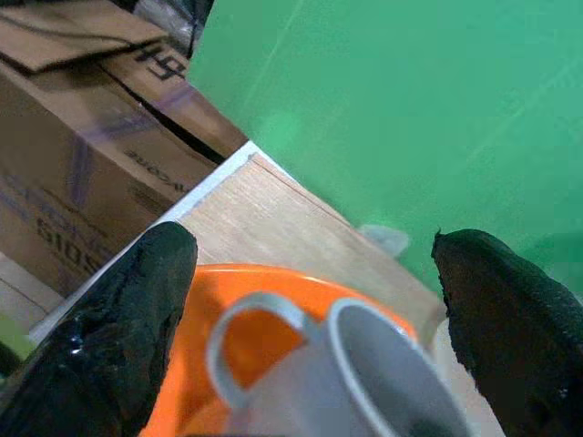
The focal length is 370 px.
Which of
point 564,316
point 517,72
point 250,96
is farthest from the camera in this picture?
point 250,96

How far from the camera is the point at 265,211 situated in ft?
0.96

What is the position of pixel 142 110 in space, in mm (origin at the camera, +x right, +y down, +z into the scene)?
(-237, -166, 585)

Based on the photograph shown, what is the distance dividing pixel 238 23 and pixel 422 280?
0.876 feet

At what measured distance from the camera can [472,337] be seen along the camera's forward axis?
84 mm

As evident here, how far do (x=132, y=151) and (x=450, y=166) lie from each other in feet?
1.39

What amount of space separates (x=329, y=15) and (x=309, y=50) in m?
0.03

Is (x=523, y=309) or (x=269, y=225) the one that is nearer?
(x=523, y=309)

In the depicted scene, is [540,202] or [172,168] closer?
[540,202]

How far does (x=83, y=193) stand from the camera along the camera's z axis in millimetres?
552

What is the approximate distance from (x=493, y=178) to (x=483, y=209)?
2.5 cm

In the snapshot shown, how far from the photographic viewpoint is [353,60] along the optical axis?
0.27 m

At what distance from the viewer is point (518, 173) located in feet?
0.82

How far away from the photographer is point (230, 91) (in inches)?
13.10

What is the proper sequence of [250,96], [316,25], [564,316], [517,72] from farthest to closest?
1. [250,96]
2. [316,25]
3. [517,72]
4. [564,316]

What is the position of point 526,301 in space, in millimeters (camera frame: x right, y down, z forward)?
(43, 16, 66)

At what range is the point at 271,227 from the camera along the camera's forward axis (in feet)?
0.94

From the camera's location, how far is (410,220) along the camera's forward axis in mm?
303

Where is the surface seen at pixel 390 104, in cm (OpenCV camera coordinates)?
(7.2, -8.0, 26.8)

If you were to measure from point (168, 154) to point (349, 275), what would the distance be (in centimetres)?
36.6

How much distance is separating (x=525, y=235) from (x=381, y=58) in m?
0.16

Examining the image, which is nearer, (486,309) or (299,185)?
(486,309)

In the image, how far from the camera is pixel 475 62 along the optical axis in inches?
9.11
